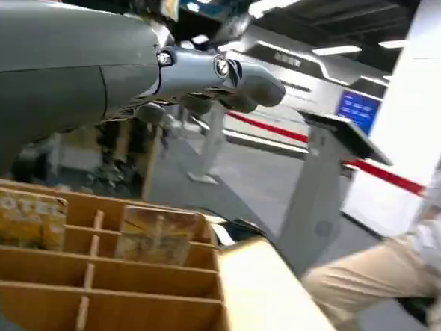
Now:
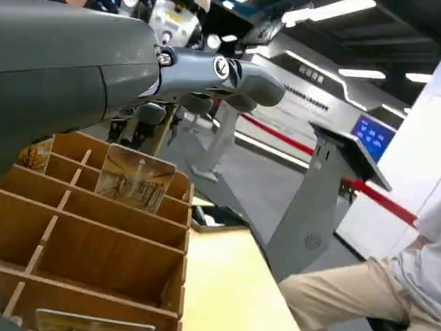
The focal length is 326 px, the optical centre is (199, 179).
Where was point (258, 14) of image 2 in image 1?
[224, 11]
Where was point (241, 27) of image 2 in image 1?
[209, 27]
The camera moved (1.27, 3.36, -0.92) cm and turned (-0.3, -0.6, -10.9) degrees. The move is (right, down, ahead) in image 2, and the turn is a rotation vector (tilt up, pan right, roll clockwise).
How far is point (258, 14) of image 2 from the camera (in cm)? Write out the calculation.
Same point in image 1: (224, 11)
Lens distortion: small
Without the rotation = (224, 11) rotated by (0.3, 0.6, 10.9) degrees = (259, 17)
Shift in y = 17 - 14 = 3 px, too small to triangulate
Depth: about 350.5 cm
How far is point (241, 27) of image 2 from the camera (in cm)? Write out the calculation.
Same point in image 1: (209, 27)
Lens distortion: small
Without the rotation = (209, 27) rotated by (0.3, 0.6, 10.9) degrees = (241, 30)
Shift in y = 30 - 27 = 3 px, too small to triangulate
Depth: about 371.9 cm
